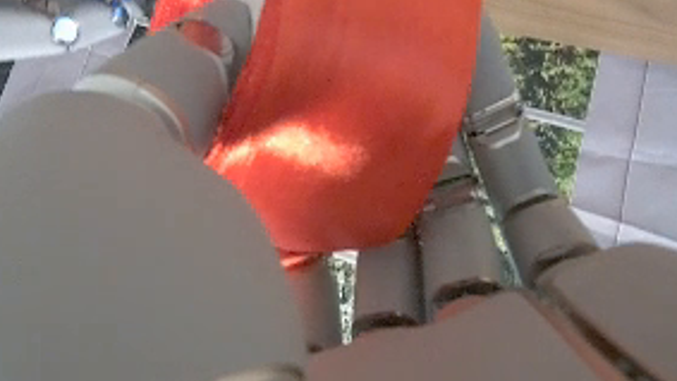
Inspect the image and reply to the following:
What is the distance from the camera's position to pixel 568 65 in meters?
0.609

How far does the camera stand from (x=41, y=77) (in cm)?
69.4

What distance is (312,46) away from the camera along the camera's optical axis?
0.326 feet

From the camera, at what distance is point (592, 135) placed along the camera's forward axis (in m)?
0.582

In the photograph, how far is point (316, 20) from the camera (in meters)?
0.099

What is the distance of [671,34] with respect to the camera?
553 millimetres

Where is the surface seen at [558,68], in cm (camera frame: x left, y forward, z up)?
(-23.9, 61.0, 12.3)

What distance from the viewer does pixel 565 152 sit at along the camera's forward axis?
0.579 m

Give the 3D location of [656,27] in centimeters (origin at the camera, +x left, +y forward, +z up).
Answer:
(-30.8, 54.9, 14.6)

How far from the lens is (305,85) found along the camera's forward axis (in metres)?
0.101

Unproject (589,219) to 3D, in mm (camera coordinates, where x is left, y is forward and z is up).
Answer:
(-248, 554, -27)

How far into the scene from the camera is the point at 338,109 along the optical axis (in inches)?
4.14
